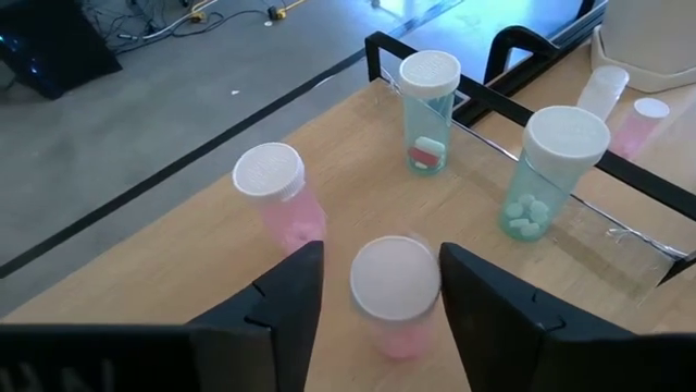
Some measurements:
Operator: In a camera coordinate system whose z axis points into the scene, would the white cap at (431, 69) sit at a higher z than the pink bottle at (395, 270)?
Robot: Yes.
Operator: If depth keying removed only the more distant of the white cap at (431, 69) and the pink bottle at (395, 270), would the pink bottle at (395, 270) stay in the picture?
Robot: Yes.
